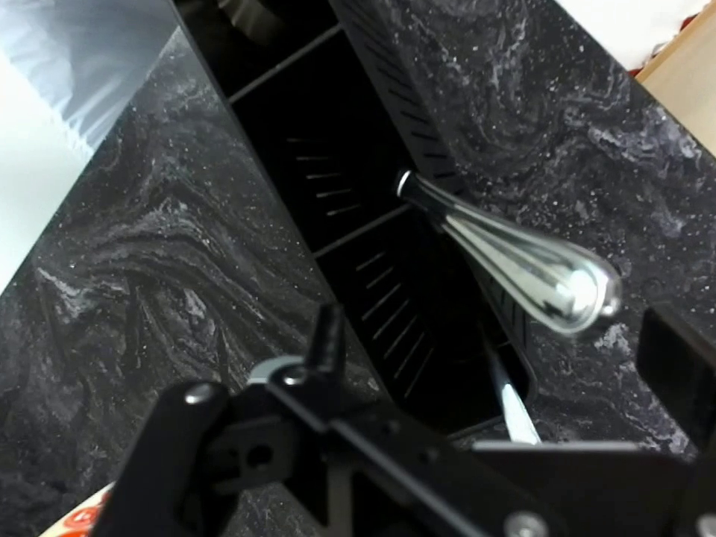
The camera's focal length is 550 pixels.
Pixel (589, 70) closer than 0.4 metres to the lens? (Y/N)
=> Y
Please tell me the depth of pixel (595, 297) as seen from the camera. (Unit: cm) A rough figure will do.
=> 12 centimetres
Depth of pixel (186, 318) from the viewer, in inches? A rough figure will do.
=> 16 inches
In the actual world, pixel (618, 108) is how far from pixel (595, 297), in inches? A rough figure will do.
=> 8 inches
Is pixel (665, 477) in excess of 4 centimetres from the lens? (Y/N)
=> Y
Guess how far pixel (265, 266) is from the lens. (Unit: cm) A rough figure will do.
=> 37 centimetres
